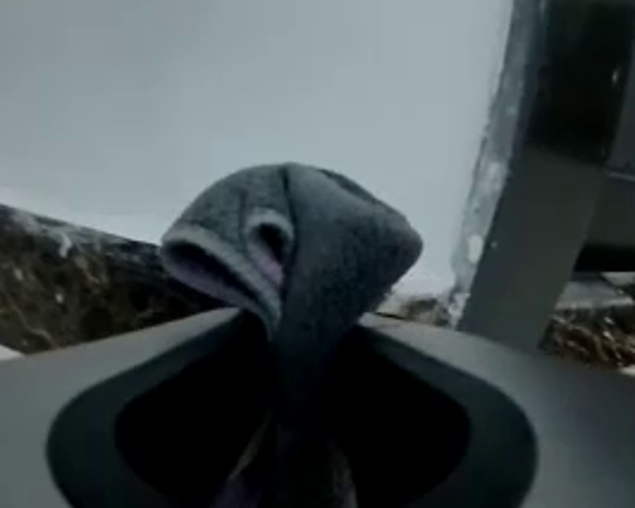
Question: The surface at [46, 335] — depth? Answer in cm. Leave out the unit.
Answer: 21.4

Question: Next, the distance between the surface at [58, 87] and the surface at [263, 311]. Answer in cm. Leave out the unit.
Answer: 17.4

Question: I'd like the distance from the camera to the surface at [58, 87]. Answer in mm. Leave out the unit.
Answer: 157

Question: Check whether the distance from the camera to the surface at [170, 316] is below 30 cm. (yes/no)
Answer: yes

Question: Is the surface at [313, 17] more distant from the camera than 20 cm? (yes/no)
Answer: no

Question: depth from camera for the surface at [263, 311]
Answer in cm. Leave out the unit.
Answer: 10.4

